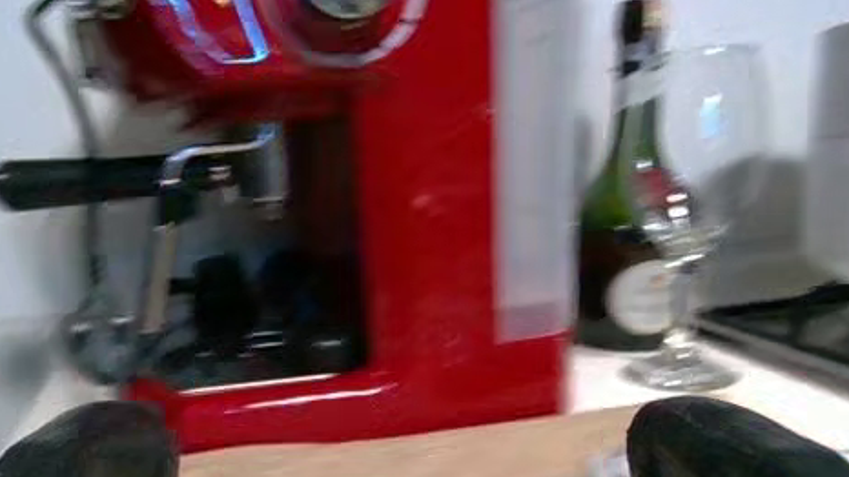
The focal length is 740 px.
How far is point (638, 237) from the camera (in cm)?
49.1
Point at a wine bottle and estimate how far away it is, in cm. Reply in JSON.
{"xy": [622, 315], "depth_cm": 51.8}
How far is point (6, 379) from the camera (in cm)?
56.2
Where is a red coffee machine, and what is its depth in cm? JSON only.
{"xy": [374, 59], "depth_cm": 33.5}
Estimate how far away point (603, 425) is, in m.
0.394
